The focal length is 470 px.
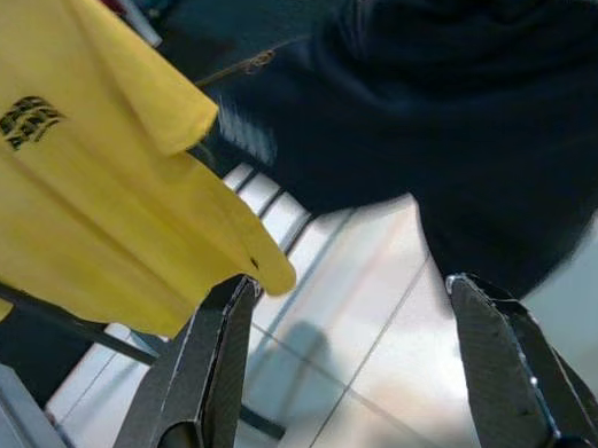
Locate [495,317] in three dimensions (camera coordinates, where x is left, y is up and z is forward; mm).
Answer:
(-38, -18, 88)

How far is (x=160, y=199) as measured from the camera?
1.776 ft

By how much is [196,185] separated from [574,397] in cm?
50.6

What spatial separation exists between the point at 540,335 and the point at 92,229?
53.8 cm

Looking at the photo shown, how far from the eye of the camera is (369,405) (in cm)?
84.3

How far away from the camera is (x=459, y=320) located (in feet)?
0.35

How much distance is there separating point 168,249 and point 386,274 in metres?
0.52

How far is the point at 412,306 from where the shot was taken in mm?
908

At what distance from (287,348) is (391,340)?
0.22 metres

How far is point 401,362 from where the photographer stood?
860 mm

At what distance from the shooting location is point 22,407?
0.90m

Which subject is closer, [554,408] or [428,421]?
[554,408]

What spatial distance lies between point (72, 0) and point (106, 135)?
131mm

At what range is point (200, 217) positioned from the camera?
0.57 metres

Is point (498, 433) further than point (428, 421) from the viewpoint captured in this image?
No

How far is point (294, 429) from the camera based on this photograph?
0.87m

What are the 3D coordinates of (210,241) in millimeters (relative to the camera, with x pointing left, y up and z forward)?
(113, -22, 600)

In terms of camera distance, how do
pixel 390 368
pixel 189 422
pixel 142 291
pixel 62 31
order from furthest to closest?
pixel 390 368
pixel 142 291
pixel 62 31
pixel 189 422

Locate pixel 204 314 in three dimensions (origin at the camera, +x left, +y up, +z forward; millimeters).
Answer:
(18, -17, 88)

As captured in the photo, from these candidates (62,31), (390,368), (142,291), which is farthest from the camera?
(390,368)

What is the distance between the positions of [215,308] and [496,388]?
2.13 inches

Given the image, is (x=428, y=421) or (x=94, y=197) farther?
(x=428, y=421)

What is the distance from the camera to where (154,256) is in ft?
1.87
